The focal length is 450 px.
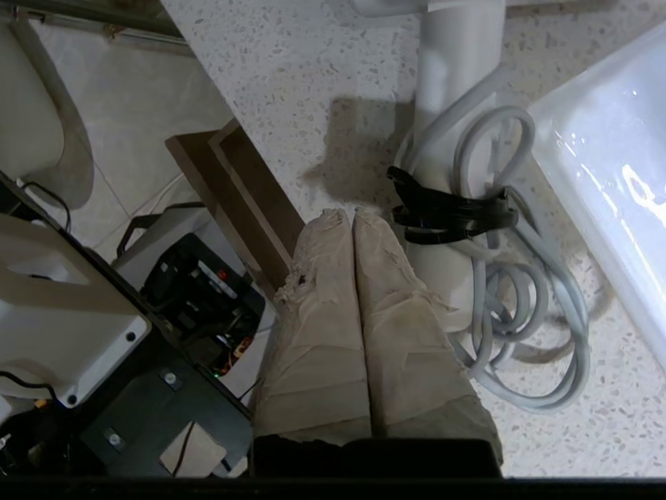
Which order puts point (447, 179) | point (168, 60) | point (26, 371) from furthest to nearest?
point (168, 60), point (26, 371), point (447, 179)

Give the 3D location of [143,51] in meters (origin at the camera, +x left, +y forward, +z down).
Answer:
(0.525, 1.221, -0.548)

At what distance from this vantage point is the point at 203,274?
3.561 feet

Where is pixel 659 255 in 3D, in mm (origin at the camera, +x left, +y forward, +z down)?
(-169, 242, 3)

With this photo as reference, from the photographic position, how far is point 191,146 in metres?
0.79

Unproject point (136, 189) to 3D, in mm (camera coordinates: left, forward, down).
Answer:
(617, 1385, -187)

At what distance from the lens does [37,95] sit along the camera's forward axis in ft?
4.28

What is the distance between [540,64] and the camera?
9.09 inches

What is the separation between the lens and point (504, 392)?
0.771 ft

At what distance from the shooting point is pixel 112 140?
136.5 cm

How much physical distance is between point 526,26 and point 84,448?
58.1cm

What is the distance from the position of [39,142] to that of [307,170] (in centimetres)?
138.6

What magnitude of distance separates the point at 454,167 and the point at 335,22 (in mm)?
125

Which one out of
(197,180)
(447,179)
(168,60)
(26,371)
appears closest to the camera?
(447,179)

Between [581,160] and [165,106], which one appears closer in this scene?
[581,160]

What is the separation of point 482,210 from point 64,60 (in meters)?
1.55

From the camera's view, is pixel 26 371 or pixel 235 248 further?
pixel 235 248

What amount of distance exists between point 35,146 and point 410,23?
1437 mm

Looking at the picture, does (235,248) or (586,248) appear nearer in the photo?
(586,248)

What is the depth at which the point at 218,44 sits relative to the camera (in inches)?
11.29

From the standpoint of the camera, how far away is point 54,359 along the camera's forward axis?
0.41m

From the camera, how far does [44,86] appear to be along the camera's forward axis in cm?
137.6

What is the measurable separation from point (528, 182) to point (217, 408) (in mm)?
419
